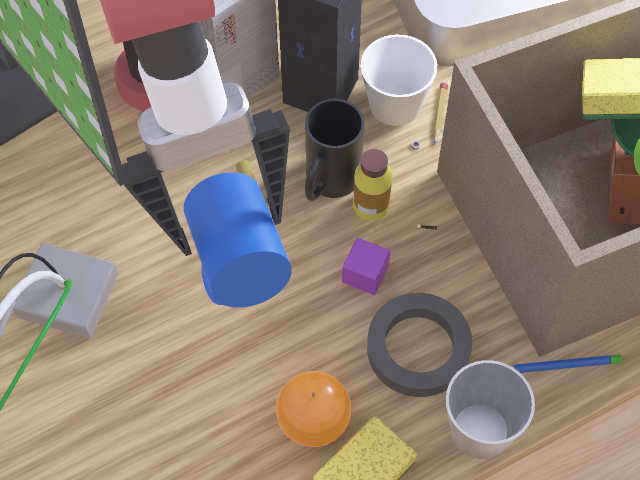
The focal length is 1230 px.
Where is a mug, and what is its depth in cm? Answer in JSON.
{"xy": [236, 241], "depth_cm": 106.6}
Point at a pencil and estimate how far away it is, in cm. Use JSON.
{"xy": [440, 110], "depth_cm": 150.1}
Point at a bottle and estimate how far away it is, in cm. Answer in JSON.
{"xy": [372, 185], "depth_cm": 137.4}
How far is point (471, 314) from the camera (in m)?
1.383
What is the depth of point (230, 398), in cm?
133.6
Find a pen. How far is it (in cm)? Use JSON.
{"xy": [568, 363], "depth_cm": 134.4}
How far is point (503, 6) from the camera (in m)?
1.584
